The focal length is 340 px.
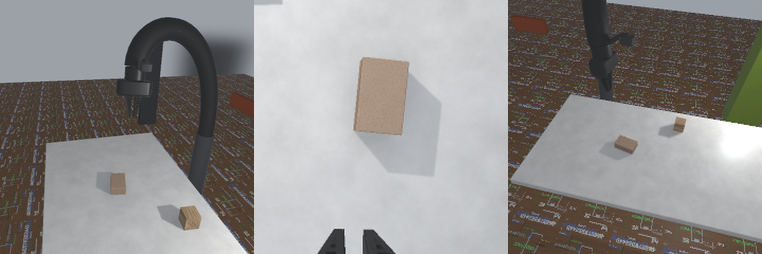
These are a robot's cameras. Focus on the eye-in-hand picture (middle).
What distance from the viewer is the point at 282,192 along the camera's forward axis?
14.85 inches

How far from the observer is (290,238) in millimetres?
380

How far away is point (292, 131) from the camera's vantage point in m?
0.379

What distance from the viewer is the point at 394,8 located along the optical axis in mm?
400

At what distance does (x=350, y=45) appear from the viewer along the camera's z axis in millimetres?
391

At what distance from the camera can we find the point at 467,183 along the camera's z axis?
1.377 feet
